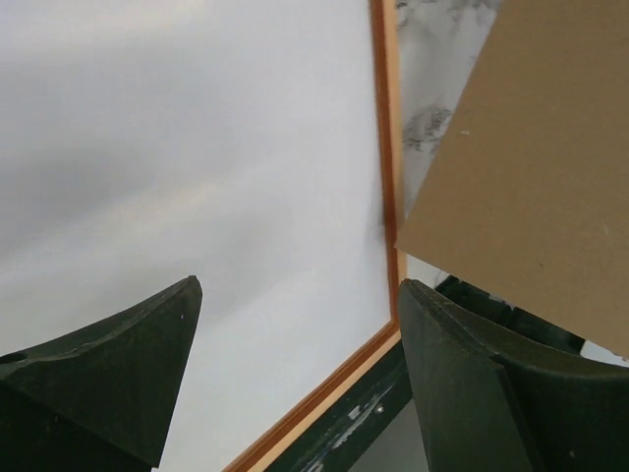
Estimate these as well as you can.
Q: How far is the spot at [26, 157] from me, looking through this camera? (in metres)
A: 0.165
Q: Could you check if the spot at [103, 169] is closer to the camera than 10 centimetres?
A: No.
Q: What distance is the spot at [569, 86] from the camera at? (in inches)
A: 9.6
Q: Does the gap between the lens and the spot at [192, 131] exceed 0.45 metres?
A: No.
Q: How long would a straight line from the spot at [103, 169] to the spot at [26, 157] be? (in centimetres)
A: 3.1
